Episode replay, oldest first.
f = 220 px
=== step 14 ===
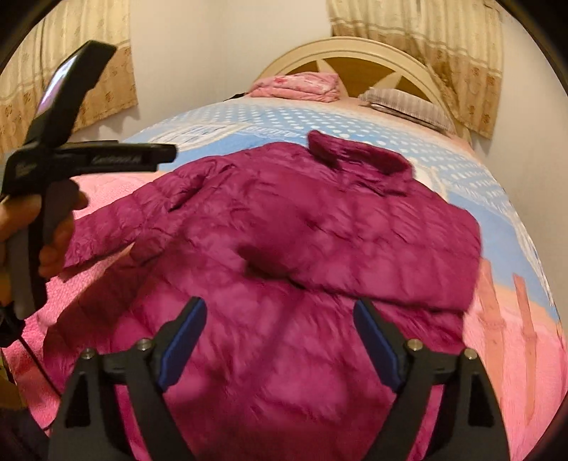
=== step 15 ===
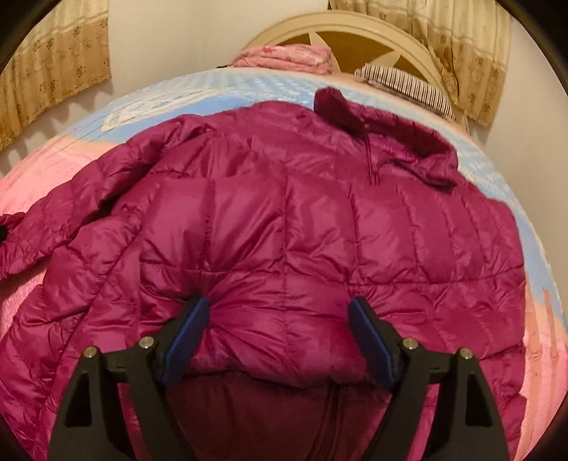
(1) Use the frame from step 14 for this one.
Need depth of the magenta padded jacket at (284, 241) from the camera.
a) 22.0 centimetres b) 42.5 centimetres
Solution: a) 22.0 centimetres
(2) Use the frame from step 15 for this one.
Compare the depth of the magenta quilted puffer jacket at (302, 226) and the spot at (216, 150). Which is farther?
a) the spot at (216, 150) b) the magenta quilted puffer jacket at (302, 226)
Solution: a) the spot at (216, 150)
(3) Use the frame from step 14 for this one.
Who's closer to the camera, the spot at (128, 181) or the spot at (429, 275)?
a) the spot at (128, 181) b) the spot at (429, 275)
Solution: b) the spot at (429, 275)
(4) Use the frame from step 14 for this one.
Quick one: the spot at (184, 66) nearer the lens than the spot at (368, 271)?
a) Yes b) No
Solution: b) No
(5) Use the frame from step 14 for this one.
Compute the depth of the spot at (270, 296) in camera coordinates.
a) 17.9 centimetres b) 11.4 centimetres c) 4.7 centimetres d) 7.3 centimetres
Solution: a) 17.9 centimetres
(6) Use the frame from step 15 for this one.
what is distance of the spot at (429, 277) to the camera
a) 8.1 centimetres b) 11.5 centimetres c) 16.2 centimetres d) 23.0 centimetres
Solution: b) 11.5 centimetres
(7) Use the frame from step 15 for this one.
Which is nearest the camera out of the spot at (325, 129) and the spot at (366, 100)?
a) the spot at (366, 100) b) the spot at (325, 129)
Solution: b) the spot at (325, 129)
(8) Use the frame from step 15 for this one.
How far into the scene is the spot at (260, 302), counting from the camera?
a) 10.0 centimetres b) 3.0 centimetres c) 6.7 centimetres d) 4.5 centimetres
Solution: a) 10.0 centimetres
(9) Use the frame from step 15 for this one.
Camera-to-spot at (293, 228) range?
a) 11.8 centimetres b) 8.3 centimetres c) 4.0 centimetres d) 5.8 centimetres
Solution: a) 11.8 centimetres
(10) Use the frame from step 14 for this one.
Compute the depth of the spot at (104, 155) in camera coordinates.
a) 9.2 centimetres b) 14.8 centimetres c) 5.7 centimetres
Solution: a) 9.2 centimetres
